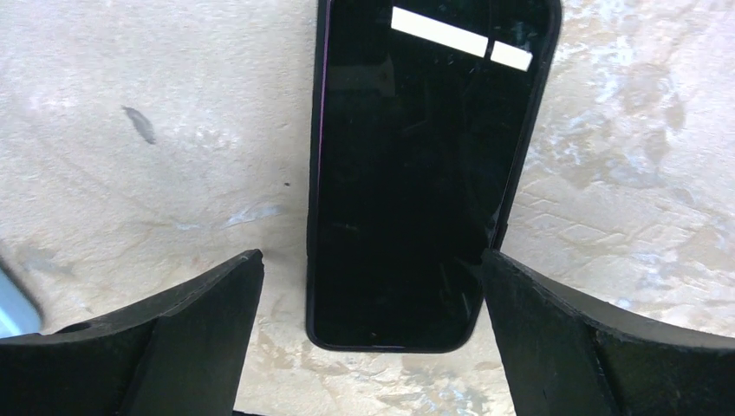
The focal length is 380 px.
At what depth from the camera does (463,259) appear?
0.525 feet

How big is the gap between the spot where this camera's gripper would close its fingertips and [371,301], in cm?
2.2

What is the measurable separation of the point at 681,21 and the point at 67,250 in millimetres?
245

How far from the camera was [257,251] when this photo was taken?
14.4 cm

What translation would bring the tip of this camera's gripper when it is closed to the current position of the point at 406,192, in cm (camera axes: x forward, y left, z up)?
(-0.3, -1.4, 3.4)

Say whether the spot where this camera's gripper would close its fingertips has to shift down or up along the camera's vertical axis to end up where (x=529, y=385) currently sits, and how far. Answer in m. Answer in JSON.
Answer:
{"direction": "down", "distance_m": 0.022}

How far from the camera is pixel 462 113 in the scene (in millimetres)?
134

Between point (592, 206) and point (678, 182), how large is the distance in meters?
0.04

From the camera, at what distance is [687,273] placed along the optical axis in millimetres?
174

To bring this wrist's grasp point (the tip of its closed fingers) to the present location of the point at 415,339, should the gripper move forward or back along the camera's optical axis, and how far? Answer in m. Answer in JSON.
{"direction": "forward", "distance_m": 0.029}

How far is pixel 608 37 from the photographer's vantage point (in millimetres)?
128

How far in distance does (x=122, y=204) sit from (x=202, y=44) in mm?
70

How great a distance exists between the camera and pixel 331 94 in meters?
0.13

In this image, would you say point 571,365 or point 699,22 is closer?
point 571,365

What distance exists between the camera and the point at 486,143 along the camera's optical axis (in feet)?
0.46

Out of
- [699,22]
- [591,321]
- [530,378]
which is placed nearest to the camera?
[591,321]

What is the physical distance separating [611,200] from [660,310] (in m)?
0.07

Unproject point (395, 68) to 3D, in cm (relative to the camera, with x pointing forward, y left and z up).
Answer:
(12.7, -0.7, 4.9)

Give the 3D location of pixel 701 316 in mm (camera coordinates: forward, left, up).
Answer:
(186, -164, -52)

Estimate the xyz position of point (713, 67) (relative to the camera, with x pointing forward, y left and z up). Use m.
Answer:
(0.134, -0.122, 0.052)

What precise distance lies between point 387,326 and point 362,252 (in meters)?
0.04

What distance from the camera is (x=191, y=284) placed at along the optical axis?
0.343ft

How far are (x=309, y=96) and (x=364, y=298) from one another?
8.7 centimetres

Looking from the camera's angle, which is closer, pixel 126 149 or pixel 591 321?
pixel 591 321

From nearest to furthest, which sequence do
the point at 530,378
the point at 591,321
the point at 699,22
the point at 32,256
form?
the point at 591,321 < the point at 530,378 < the point at 699,22 < the point at 32,256

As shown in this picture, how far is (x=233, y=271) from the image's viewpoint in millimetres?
118

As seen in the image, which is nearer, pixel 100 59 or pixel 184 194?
pixel 100 59
